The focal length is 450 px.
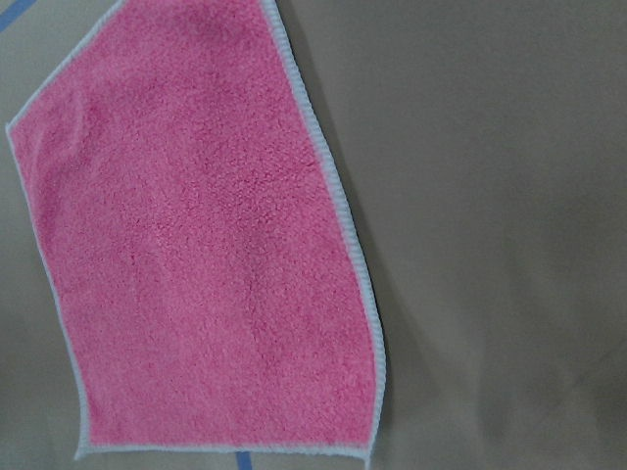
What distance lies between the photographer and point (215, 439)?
24.3cm

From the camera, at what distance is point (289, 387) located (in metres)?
0.209

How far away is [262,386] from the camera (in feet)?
0.716

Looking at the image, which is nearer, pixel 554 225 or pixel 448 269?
pixel 554 225

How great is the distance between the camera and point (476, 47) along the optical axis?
0.149m

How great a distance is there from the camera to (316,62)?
0.181 m

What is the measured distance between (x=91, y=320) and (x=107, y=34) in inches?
6.86

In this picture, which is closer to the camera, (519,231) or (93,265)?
(519,231)

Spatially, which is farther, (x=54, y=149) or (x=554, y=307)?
(x=54, y=149)

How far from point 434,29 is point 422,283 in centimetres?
9.0

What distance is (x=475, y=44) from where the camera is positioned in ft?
0.488

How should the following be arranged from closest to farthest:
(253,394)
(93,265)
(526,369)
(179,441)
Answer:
(526,369)
(253,394)
(179,441)
(93,265)

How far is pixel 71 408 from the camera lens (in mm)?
329

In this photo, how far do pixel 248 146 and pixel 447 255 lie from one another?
0.099 m

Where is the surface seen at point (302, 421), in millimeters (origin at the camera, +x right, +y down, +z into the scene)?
(-5, 87, 208)

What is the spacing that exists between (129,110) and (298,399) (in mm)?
174

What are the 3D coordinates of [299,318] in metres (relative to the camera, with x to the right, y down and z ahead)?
(-0.006, 0.038, 0.201)

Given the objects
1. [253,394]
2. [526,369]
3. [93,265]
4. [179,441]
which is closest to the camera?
[526,369]

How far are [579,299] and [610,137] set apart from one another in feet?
0.165

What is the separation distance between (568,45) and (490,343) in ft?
0.326

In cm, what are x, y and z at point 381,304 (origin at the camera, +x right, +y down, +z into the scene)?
(2.7, 2.8, 18.1)

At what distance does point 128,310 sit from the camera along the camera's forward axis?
0.879 feet

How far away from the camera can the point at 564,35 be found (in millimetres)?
135
